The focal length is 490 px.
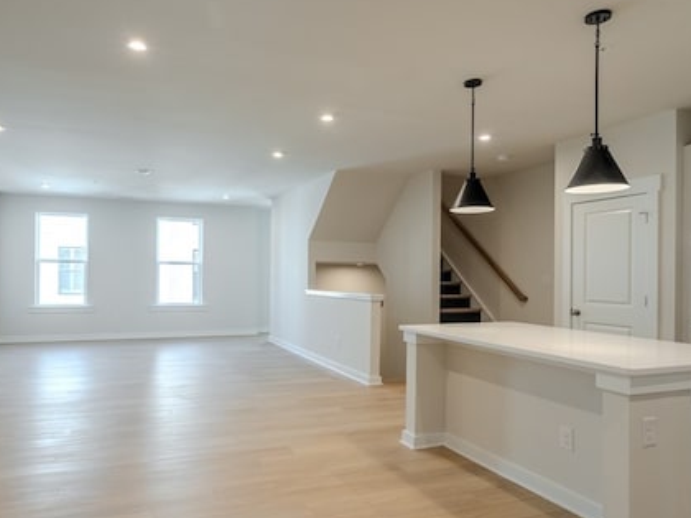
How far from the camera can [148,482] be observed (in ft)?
9.12

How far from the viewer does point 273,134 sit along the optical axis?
15.4 ft

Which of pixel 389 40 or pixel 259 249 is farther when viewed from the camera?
pixel 259 249

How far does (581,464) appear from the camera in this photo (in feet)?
8.69

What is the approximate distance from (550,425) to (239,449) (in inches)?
79.7

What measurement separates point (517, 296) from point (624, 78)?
3.71m

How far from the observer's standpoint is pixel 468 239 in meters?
7.34

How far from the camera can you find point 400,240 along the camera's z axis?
700cm

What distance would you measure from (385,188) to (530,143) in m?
2.08

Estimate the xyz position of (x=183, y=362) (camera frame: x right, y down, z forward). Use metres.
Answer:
(-2.28, 1.45, 6.57)

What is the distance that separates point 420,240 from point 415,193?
682 mm

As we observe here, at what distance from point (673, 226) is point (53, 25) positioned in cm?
466

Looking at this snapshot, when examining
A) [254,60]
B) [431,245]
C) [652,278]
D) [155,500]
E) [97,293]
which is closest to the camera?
[155,500]

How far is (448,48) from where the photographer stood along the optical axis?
9.81 feet

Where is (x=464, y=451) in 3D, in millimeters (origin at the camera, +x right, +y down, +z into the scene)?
(815, 1343, 3429)

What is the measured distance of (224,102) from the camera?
3797 millimetres

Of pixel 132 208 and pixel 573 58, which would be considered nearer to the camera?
pixel 573 58

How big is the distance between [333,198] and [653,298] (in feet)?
12.5

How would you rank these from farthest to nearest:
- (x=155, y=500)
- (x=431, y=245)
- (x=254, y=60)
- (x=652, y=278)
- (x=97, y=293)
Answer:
(x=97, y=293) > (x=431, y=245) > (x=652, y=278) > (x=254, y=60) > (x=155, y=500)

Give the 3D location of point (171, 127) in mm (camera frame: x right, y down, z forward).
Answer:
(-1617, -1214, 4415)

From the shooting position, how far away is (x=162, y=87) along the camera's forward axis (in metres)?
3.46

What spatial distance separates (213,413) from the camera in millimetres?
4210

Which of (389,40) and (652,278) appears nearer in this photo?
(389,40)
